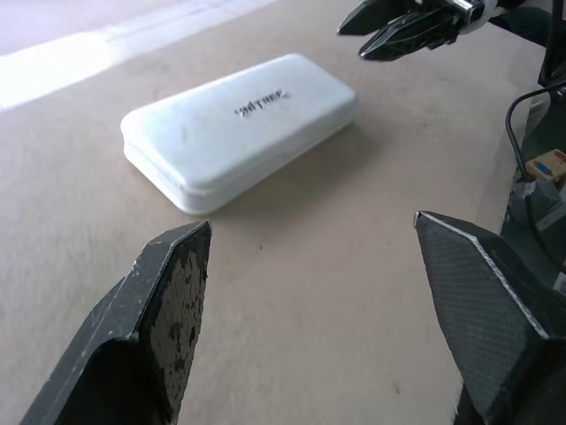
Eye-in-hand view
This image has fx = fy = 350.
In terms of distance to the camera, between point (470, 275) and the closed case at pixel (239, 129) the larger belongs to the closed case at pixel (239, 129).
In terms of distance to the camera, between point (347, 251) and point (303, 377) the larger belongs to point (347, 251).
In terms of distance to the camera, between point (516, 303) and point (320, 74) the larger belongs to point (320, 74).
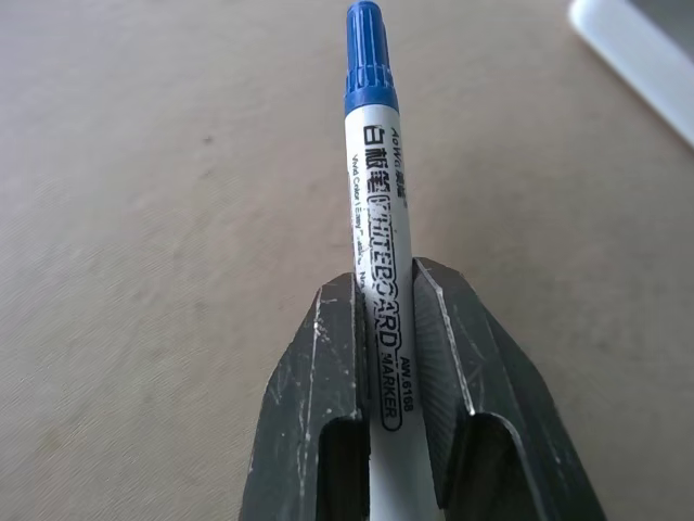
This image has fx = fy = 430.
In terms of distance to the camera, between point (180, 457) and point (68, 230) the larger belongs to point (68, 230).
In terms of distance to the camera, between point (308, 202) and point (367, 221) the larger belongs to point (308, 202).
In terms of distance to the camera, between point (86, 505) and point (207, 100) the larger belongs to point (207, 100).
